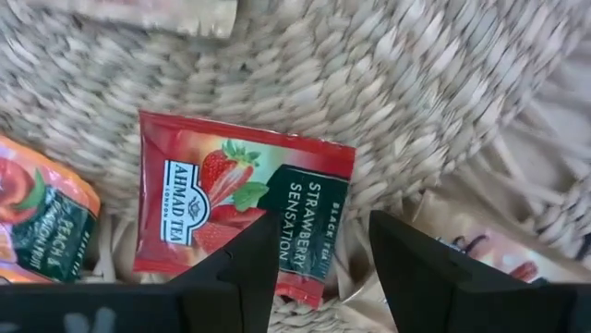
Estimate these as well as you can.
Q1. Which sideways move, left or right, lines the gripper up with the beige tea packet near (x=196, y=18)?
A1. left

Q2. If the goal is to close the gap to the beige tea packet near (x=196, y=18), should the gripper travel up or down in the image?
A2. up

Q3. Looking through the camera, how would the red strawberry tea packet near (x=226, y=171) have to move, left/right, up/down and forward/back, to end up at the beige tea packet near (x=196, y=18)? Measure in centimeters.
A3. 0.8 left, then 4.8 up, then 0.9 back

